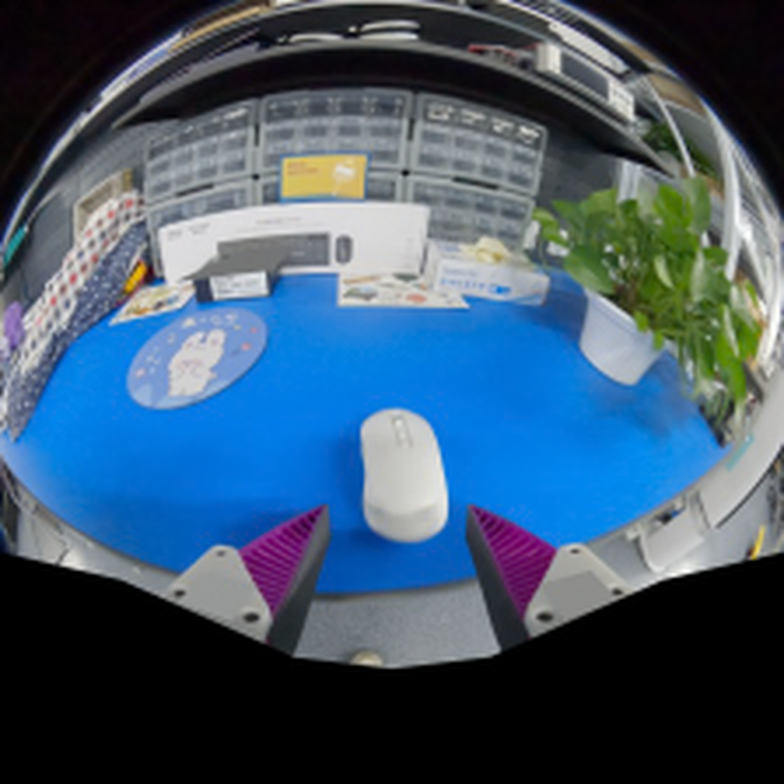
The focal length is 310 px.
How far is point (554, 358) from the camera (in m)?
0.393
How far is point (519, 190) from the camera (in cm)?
49.0
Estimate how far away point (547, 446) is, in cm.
27.6
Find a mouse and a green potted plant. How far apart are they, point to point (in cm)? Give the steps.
Mouse: at (407, 498), depth ≈ 19.1 cm
Green potted plant: at (645, 299), depth ≈ 29.0 cm
Difference in the image plane ≈ 38.6 cm
Depth difference = 29.0 − 19.1 = 9.9 cm
Total distance = √(difference in the image plane² + depth difference²) = √(38.6² + 9.9²) = 39.8 cm
